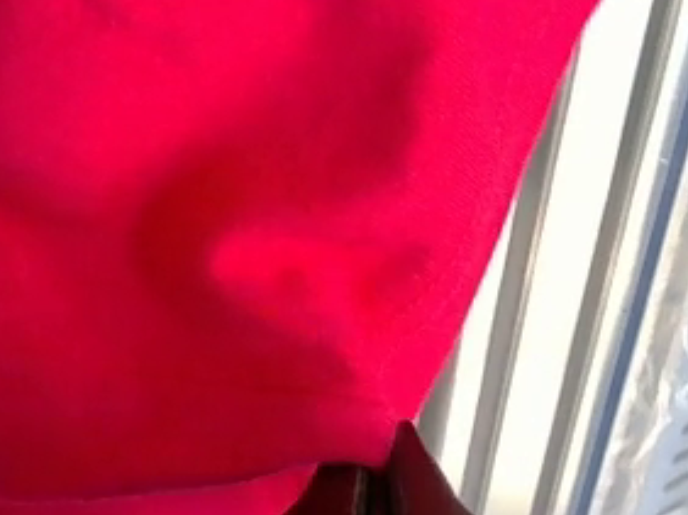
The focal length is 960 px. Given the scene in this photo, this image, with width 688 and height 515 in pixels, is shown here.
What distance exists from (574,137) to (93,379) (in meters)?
0.11

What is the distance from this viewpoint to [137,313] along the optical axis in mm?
141

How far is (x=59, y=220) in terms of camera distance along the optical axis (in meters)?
0.13

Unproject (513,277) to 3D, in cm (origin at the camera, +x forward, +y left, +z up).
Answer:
(20.4, -3.6, -0.4)

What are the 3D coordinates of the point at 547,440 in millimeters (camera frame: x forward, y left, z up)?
(240, -52, -47)

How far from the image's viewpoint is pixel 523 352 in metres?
0.22

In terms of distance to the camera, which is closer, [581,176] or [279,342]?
[279,342]

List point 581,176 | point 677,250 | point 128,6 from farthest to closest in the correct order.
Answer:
point 677,250, point 581,176, point 128,6

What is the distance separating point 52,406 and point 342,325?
0.145ft

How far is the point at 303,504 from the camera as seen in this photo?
4.15 inches

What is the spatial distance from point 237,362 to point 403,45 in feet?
0.17

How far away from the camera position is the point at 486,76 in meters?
0.15

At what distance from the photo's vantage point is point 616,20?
191 millimetres

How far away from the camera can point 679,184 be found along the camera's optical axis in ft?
0.74

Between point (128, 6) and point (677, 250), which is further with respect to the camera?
point (677, 250)

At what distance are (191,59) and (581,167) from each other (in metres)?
0.10

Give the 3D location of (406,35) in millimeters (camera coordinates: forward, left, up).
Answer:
(145, -9, 33)

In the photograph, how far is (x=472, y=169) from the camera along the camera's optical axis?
0.15 meters

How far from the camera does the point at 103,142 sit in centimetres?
13.3

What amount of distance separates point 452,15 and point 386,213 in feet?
0.10

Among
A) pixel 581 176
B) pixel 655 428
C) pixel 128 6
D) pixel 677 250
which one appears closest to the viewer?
pixel 128 6

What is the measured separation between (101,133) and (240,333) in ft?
0.11

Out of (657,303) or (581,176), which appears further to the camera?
(657,303)
